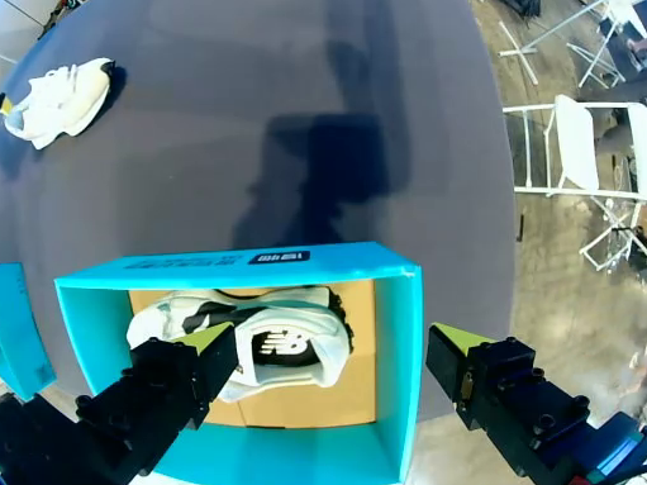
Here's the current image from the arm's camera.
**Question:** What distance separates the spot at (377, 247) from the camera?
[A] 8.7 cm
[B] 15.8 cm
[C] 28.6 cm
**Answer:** [C]

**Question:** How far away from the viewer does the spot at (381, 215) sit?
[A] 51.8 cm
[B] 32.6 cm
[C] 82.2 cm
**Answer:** [B]

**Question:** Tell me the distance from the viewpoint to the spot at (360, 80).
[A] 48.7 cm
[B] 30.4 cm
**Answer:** [B]

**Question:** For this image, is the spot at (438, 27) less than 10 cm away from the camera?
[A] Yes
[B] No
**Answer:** [B]

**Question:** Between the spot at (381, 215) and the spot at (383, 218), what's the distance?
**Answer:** 0.4 cm

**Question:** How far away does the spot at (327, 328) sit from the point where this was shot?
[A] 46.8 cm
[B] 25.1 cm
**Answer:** [B]

